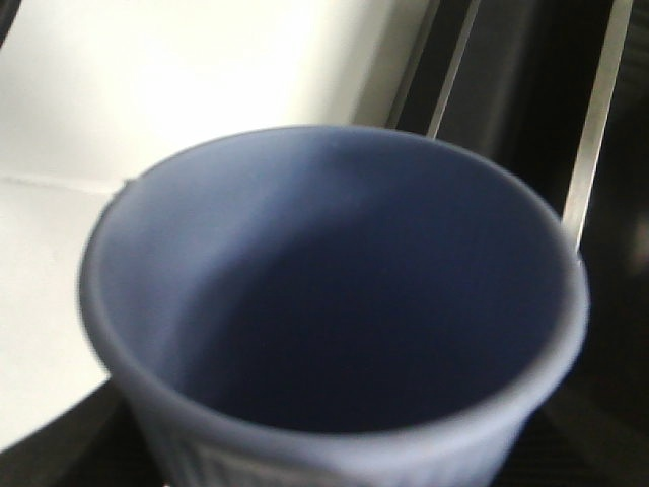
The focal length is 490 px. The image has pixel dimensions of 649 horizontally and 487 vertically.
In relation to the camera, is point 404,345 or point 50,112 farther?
point 50,112

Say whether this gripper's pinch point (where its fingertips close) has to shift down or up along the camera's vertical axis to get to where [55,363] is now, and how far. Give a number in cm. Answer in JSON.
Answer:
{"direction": "down", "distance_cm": 5.4}

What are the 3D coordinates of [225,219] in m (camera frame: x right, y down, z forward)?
(-0.022, -0.003, 0.104)

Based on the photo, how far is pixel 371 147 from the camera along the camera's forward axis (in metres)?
0.104

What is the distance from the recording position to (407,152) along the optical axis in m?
0.103

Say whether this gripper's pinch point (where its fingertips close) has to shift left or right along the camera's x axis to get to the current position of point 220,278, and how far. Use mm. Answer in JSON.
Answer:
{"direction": "left", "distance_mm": 24}

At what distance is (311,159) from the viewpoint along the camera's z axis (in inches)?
4.17

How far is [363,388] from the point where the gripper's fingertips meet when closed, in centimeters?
0.9

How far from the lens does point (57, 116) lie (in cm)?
35.7

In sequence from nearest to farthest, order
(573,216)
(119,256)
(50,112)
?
(119,256)
(573,216)
(50,112)

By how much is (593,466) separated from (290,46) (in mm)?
384

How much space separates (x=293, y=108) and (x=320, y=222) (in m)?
0.293

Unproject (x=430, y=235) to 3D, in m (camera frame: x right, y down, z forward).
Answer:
(0.021, 0.001, 0.104)

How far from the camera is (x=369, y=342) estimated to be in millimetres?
116

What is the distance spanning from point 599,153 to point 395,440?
34.6 centimetres

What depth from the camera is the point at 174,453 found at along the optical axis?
6.6 cm

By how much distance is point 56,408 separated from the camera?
1.069 ft

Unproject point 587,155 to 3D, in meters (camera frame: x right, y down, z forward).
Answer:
(0.176, -0.052, 0.340)

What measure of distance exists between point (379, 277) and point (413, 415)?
3.2cm

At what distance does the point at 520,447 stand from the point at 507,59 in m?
0.364

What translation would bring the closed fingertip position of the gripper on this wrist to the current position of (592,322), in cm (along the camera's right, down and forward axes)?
(17.5, 2.7, 21.6)

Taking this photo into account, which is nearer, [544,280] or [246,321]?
[544,280]

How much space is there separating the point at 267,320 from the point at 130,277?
4.0cm

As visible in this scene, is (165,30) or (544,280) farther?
(165,30)

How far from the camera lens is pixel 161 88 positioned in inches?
14.71

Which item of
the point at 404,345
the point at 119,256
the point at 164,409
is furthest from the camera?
the point at 404,345

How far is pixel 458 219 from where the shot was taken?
99 mm
